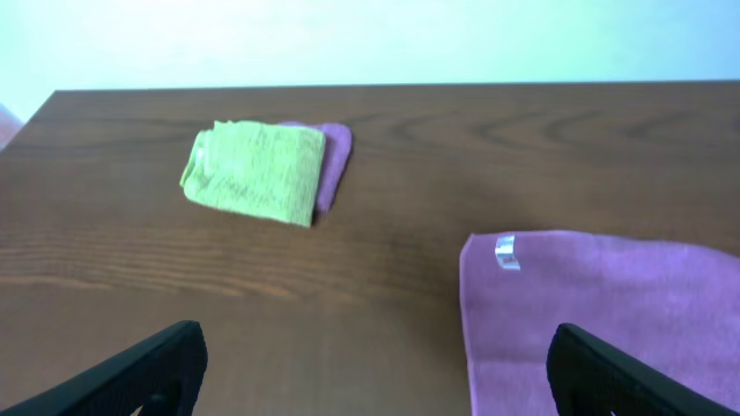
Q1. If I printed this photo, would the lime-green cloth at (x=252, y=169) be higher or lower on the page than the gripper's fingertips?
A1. In the photo, the lime-green cloth at (x=252, y=169) appears higher than the gripper's fingertips.

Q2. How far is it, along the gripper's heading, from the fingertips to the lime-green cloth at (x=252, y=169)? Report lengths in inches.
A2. 13.0 inches more.

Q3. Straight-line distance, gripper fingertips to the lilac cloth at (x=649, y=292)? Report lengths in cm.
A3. The lilac cloth at (x=649, y=292) is 38.3 centimeters away.

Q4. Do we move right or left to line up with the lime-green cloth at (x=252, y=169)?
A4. From what I can see, left.

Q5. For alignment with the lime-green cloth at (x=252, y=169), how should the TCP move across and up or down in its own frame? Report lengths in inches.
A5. It's 5.4 inches to the left and 2.9 inches down in the gripper's frame.

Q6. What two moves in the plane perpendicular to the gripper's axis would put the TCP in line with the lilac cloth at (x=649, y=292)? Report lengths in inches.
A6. The sideways and vertical offset from the gripper's axis to the lilac cloth at (x=649, y=292) is 10.6 inches to the right and 6.3 inches down.

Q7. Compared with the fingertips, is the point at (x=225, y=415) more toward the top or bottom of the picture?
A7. The point at (x=225, y=415) is nearer the bottom of the picture than the fingertips.

